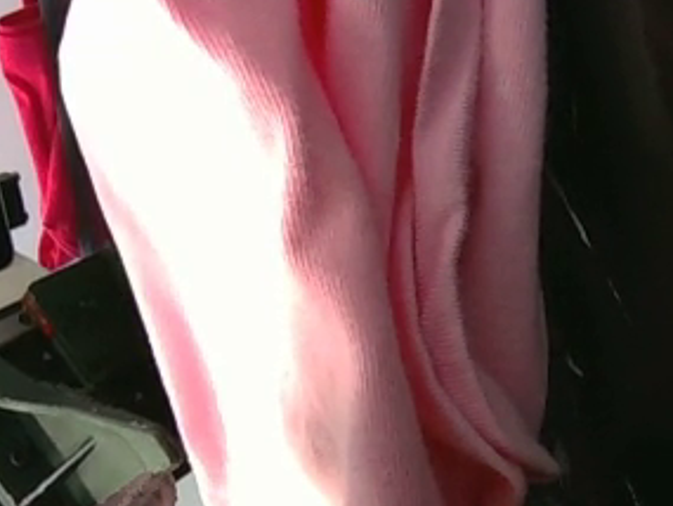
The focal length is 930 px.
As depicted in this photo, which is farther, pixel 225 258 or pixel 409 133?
pixel 225 258

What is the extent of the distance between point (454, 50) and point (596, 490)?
0.071 metres

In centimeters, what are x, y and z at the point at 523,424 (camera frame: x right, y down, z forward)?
(2.7, 2.5, 13.3)

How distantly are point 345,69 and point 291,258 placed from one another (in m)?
0.026

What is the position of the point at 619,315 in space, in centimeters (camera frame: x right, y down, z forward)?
(4.1, 0.9, 13.2)

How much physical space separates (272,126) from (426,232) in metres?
0.025

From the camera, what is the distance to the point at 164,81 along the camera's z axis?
0.458 ft

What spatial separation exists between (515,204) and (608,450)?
0.041m

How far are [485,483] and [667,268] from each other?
0.128 feet

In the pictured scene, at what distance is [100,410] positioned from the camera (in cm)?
30.4

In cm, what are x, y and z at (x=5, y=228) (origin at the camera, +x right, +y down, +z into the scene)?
(-14.0, -1.0, 39.7)

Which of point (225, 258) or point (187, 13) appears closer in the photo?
point (187, 13)

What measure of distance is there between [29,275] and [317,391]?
0.307 metres

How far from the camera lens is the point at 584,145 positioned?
13.6 cm

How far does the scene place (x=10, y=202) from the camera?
0.396 metres

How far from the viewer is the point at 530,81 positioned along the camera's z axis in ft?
0.423

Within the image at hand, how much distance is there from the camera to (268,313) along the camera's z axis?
128 millimetres

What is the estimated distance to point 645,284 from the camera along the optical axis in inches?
4.89

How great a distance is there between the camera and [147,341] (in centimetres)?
39.1

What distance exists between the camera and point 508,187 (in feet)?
0.424
